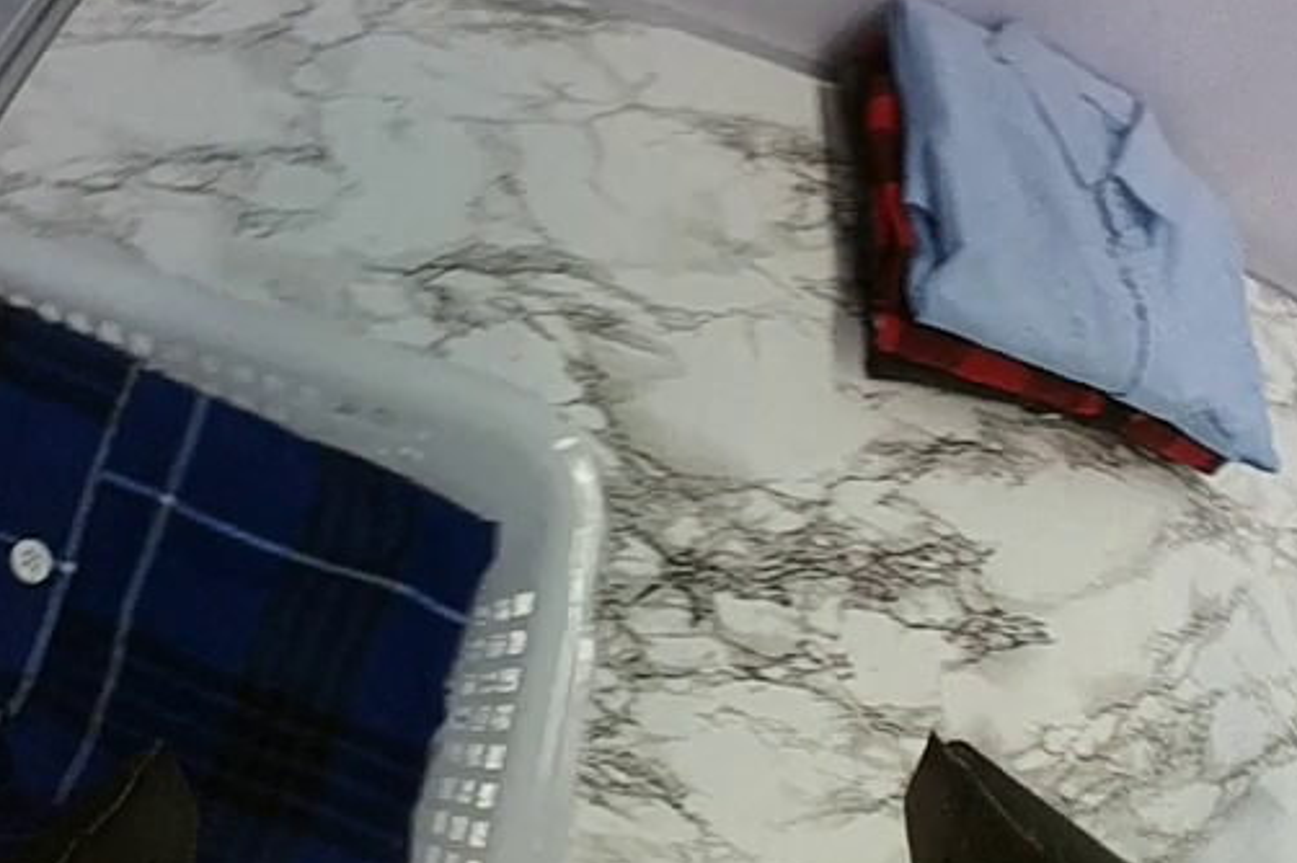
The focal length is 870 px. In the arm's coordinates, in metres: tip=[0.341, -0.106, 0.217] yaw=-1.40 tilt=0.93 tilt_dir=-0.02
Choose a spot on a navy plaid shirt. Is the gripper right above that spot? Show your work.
Navy plaid shirt: pixel (11, 546)
Going straight down, the gripper lands at: (420, 789)
Gap right in the picture ≈ -0.121 m
Gap up in the picture ≈ 0.056 m
Picture right, in the arm's axes = (cos(yaw), sin(yaw)) = (cos(-1.40), sin(-1.40)) = (0.170, -0.985)
Picture up, in the arm's axes = (-sin(yaw), cos(yaw)) = (0.985, 0.170)
Move = gap right * picture right + gap up * picture up = -0.121 * (0.170, -0.985) + 0.056 * (0.985, 0.170) = (0.035, 0.129) m
New position = tip + move = (0.341, -0.106) + (0.035, 0.129) = (0.376, 0.023) m
Length of the move = sqrt(0.035^2 + 0.129^2) = 0.134 m
Lined up (within 0.02 m)? 0.134 >= 0.02, so no
